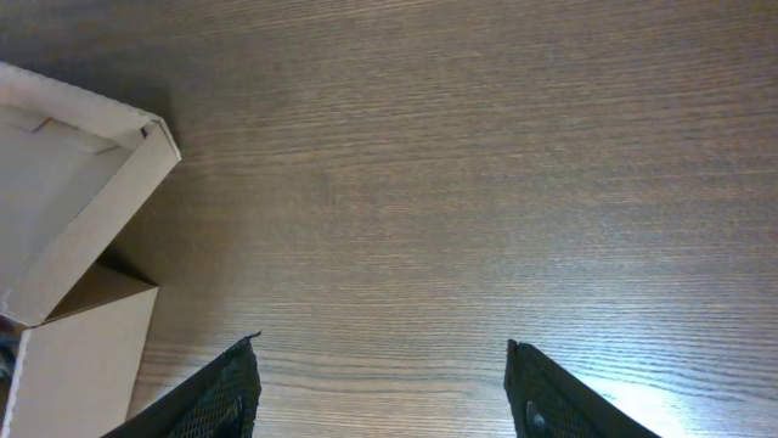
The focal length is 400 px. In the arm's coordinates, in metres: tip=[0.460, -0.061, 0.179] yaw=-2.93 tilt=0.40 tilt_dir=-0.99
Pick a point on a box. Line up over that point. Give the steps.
Box: at (90, 156)
Spot straight below the gripper: (426, 251)
Gap right in the image ≈ -0.252 m
Gap up in the image ≈ 0.068 m
Image right, in the arm's axes = (cos(yaw), sin(yaw)) = (cos(-2.93), sin(-2.93)) = (-0.978, -0.210)
Image up, in the arm's axes = (-sin(yaw), cos(yaw)) = (0.210, -0.978)
Move = gap right · image right + gap up · image up = -0.252 · (-0.978, -0.210) + 0.068 · (0.210, -0.978) = (0.261, -0.014) m
New position = tip + move = (0.460, -0.061) + (0.261, -0.014) = (0.721, -0.075) m
Distance to move = √(0.261² + (-0.014)²) = 0.261 m
Lined up before moving (within 0.02 m)? 0.261 ≥ 0.02, so no
